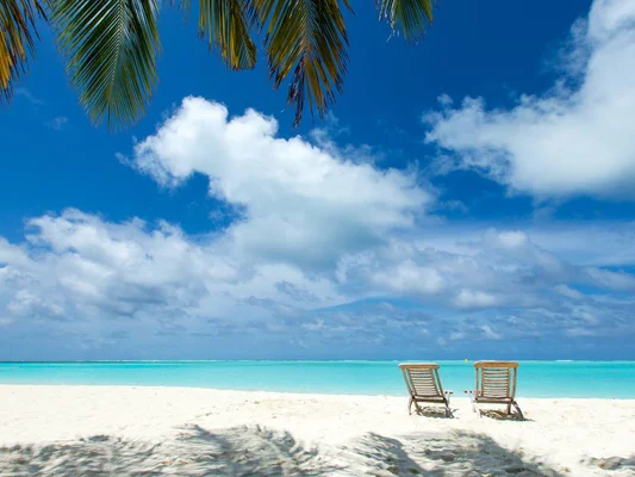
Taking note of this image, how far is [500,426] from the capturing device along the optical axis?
5.76 m

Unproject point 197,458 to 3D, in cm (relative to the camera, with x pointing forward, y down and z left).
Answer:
(394, 191, 105)

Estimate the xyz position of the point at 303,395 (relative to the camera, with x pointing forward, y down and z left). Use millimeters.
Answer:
(10496, 3620, 335)

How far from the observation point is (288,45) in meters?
3.72

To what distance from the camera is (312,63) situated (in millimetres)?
3687

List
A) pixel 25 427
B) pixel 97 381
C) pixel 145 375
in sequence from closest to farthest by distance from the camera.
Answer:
1. pixel 25 427
2. pixel 97 381
3. pixel 145 375

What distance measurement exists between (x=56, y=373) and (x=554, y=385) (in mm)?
27818

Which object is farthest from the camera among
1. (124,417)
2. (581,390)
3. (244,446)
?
(581,390)

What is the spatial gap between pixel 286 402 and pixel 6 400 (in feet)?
19.2

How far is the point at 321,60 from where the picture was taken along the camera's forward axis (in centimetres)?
376

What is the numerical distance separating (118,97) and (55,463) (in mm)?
3078

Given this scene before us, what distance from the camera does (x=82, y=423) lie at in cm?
614

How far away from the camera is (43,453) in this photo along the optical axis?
4.02 meters

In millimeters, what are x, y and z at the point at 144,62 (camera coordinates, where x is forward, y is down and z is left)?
(3737, -1455, 1431)

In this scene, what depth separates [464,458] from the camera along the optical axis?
4102 millimetres

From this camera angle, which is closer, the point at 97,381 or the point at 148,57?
the point at 148,57

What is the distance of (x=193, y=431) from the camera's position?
16.5ft

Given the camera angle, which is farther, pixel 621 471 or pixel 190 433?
pixel 190 433

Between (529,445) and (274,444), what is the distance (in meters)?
2.54

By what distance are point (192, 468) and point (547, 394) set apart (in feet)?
40.9

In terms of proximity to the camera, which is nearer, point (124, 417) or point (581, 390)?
point (124, 417)

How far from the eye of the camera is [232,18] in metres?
4.29

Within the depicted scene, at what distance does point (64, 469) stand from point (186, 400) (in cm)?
595
